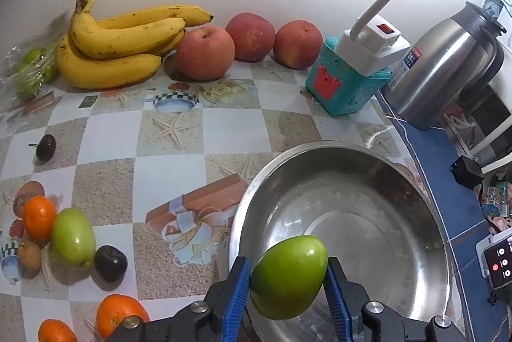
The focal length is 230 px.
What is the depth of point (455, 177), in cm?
34.2
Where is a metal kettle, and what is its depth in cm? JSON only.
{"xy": [456, 58], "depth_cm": 24.4}
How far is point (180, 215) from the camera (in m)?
0.172
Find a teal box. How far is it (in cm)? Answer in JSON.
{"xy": [335, 84], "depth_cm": 25.1}
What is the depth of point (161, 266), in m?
0.152
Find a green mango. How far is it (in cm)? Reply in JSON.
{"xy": [287, 279], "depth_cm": 9.9}
